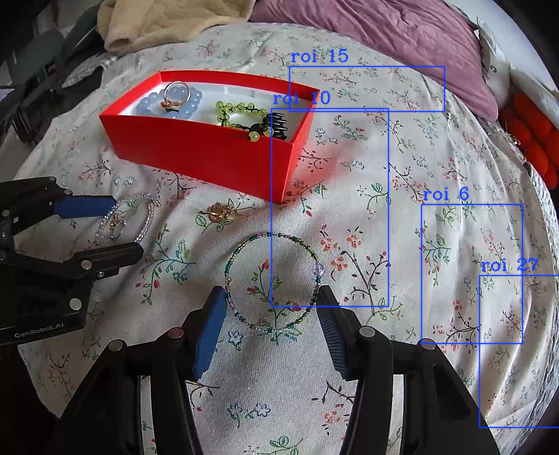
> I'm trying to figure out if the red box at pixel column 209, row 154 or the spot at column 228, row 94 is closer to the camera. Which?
red box at pixel column 209, row 154
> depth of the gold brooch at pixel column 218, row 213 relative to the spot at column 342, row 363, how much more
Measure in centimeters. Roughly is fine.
9
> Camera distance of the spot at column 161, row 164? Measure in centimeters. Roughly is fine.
16
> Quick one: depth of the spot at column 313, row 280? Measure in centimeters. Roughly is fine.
13
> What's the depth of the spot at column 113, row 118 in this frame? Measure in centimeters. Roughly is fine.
12
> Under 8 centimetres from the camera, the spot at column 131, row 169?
no
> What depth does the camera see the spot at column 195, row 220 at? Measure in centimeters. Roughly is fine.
15
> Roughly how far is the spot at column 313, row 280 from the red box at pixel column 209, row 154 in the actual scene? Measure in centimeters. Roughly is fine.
11
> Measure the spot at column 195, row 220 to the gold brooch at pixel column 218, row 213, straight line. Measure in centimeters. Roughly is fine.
2
